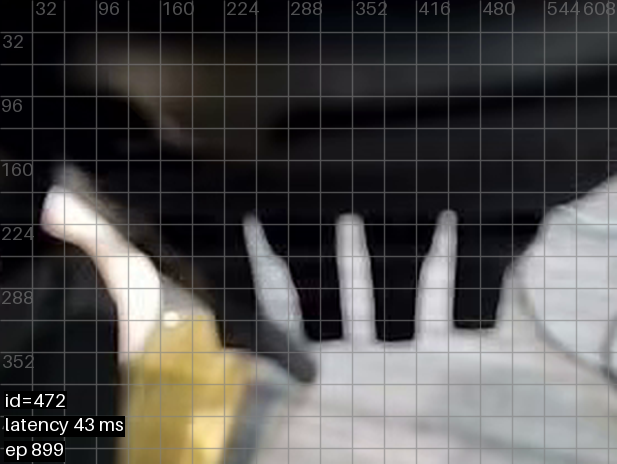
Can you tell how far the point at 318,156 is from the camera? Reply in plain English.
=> Approximately 67 millimeters.
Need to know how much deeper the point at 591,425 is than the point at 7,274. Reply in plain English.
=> The point at 591,425 is farther by 437 millimeters.
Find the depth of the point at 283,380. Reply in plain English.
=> I'd say 646 millimeters.
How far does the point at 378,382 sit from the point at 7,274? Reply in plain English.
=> About 551 millimeters.
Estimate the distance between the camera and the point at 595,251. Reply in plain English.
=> Depth: 584 millimeters.
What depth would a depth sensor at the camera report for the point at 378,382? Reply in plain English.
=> The depth is 606 millimeters.
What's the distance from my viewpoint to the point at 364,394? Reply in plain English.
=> That's 607 millimeters.
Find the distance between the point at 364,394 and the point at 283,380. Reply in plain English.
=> About 86 millimeters apart.
